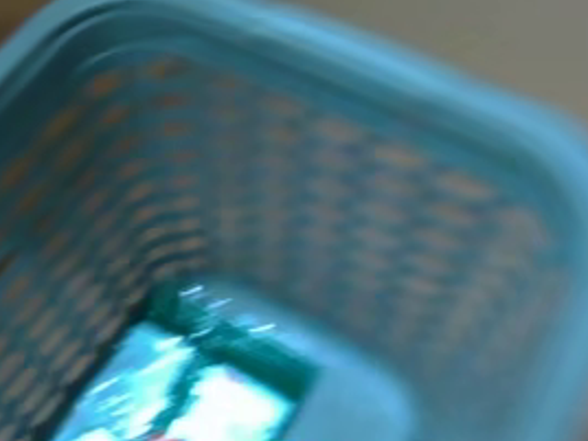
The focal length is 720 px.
(1) Is the gap between the camera and the surface at (433, 341) smaller than 9 inches?
1. Yes
2. No
Solution: 2
(2) Depth estimate for the surface at (290, 106), please.
1. 31.2 inches
2. 7.0 inches
3. 3.3 inches
4. 14.8 inches
Solution: 4
(3) What's the depth of the surface at (312, 198) in this frame?
1. 61.8 inches
2. 32.0 inches
3. 16.6 inches
4. 8.6 inches
Solution: 3
(4) From where this photo was taken, how far away is the surface at (58, 396)?
1. 9.2 inches
2. 4.5 inches
3. 2.2 inches
4. 18.9 inches
Solution: 4
(5) Tell me the distance from the camera to the surface at (459, 306).
1. 11.2 inches
2. 7.6 inches
3. 16.5 inches
Solution: 3
(6) How far is the surface at (185, 75) from me, looking through this camera?
1. 15.7 inches
2. 23.4 inches
3. 10.5 inches
4. 7.0 inches
Solution: 1
(7) If you measured straight from the surface at (312, 198) to the surface at (433, 341) with a ruler, what would you get?
1. 4.9 inches
2. 7.7 inches
Solution: 1
(8) Can you estimate how far the surface at (290, 106) is from the surface at (58, 396)?
1. 5.8 inches
2. 18.7 inches
3. 3.2 inches
4. 10.4 inches
Solution: 4
